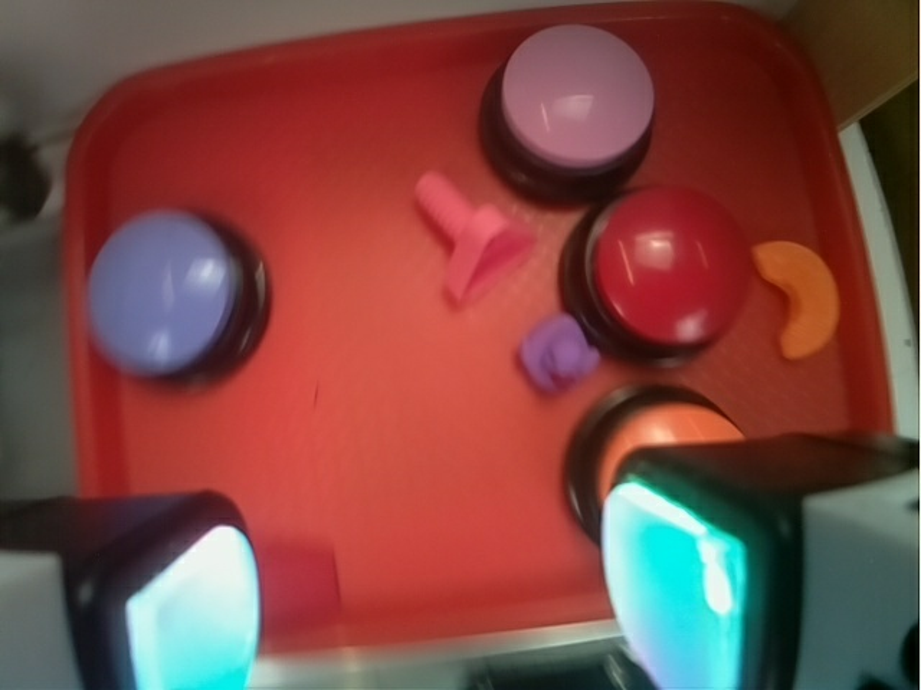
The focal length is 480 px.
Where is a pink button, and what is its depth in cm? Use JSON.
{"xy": [577, 86], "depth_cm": 20.9}
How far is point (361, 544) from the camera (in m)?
0.226
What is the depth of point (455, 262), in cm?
21.3
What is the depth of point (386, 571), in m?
0.225
